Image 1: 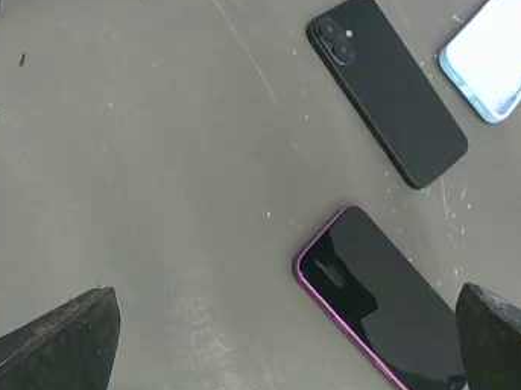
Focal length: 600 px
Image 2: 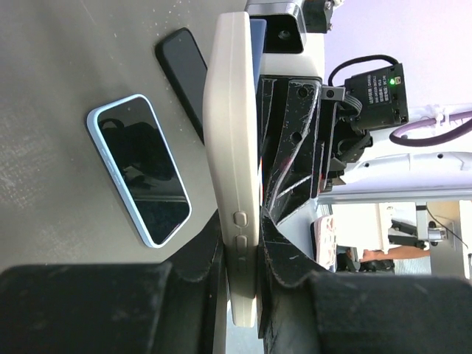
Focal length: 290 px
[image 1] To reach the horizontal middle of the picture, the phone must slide left.
